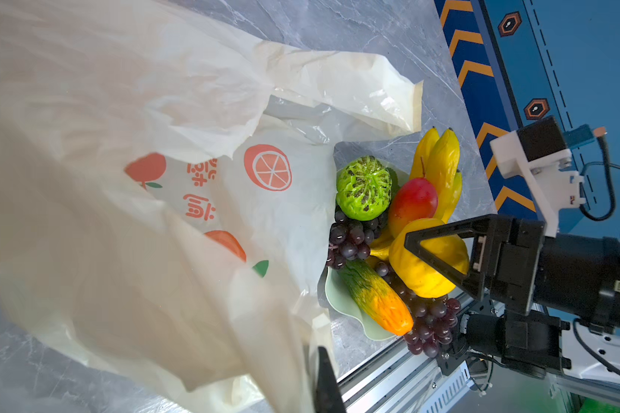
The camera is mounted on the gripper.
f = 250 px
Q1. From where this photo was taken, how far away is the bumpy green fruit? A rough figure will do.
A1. 11 in

